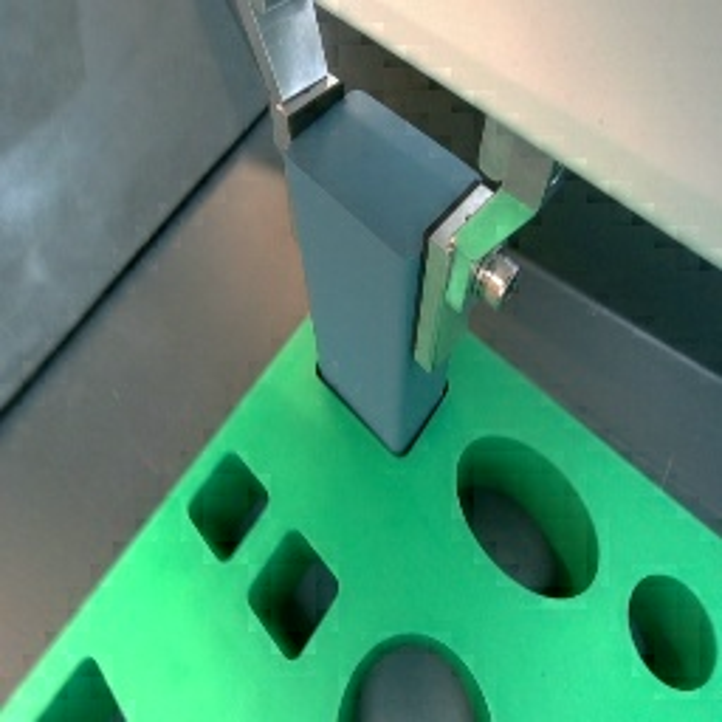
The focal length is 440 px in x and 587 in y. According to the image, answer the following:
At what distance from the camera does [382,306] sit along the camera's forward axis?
0.417 ft

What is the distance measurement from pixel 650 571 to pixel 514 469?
55mm

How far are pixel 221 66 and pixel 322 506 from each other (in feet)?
0.91

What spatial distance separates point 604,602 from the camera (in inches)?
5.96

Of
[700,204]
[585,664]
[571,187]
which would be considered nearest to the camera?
[700,204]

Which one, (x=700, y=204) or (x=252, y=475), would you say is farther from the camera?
(x=252, y=475)

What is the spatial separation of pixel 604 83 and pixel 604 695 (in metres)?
0.14

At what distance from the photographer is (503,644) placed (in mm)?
150

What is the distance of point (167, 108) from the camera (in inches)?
12.34

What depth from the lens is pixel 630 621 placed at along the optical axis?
187 mm

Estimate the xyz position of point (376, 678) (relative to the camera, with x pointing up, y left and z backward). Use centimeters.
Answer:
(-10.6, -1.1, -19.5)

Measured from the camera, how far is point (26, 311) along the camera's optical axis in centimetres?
27.4

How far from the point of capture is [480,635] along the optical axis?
152mm

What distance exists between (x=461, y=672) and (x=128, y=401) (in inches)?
8.43

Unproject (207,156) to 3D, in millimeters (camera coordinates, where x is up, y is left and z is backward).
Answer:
(114, 108, -326)

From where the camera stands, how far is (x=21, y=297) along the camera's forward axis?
0.27m

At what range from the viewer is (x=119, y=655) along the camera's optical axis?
0.538 feet

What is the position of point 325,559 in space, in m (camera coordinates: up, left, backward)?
(-0.057, 0.010, -0.168)

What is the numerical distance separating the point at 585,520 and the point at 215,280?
0.23m

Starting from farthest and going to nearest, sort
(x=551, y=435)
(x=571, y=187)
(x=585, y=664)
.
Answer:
(x=571, y=187)
(x=551, y=435)
(x=585, y=664)

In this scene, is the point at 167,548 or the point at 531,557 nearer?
the point at 167,548

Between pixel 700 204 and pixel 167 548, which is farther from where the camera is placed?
pixel 167 548

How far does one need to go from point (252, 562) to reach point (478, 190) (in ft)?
0.43
